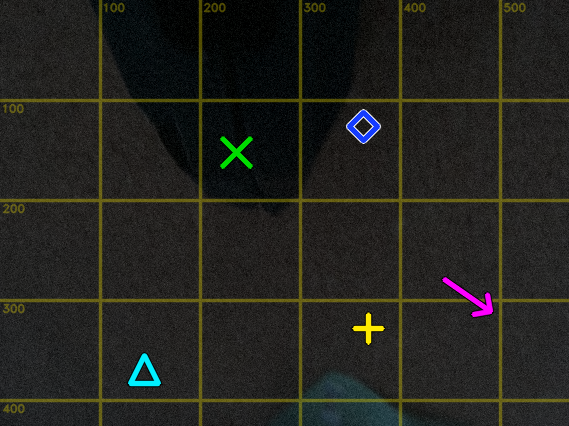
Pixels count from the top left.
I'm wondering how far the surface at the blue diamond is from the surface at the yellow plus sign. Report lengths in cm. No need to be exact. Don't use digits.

seven centimetres

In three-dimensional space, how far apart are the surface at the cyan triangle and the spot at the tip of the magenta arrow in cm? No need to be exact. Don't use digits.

eleven centimetres

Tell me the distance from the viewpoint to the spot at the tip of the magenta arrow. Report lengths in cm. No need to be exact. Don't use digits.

thirteen centimetres

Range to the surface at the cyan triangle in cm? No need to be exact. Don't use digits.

sixteen centimetres

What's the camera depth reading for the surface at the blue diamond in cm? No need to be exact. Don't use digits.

ten centimetres

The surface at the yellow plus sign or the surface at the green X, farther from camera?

the surface at the yellow plus sign

